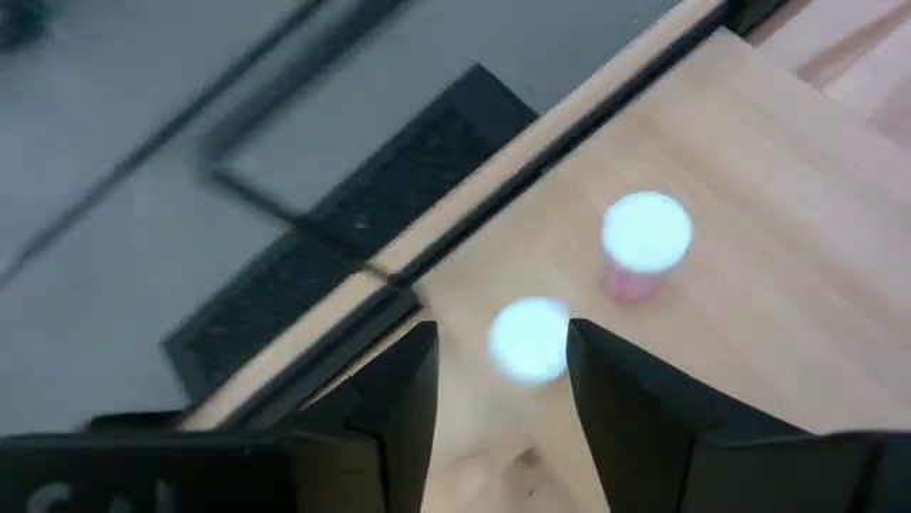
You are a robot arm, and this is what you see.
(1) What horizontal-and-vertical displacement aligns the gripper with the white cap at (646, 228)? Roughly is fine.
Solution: 5 centimetres right, 2 centimetres up.
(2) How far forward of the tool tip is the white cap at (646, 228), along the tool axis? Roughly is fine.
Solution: 4 centimetres.
